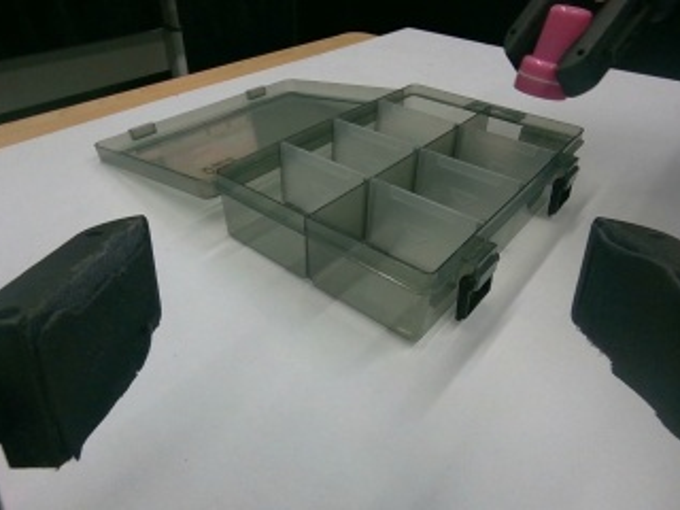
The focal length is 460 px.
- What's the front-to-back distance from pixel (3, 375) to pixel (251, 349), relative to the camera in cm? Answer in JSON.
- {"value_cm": 14.1}
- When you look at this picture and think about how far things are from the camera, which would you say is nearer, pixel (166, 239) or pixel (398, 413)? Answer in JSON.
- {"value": "pixel (398, 413)"}
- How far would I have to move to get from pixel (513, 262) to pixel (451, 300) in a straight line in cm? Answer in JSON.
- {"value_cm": 6.0}
